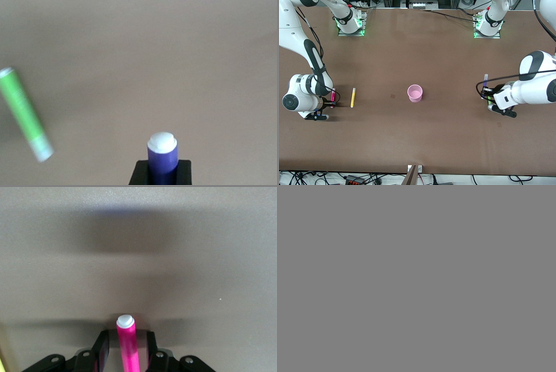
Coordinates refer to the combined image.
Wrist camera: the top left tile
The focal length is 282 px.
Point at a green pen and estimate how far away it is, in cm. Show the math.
Location: (23, 114)
Edge pixels: (15, 119), (34, 109)
Size in pixels = √((34 − 15)² + (119 − 109)²) = 21 px
Physical size ≈ 2.7 cm
Distance from the camera = focal length × physical size / size in pixels = 282 × 2.7 / 21 = 36.3 cm
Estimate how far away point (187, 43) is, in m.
0.408
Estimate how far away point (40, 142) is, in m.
0.381
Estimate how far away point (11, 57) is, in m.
0.343
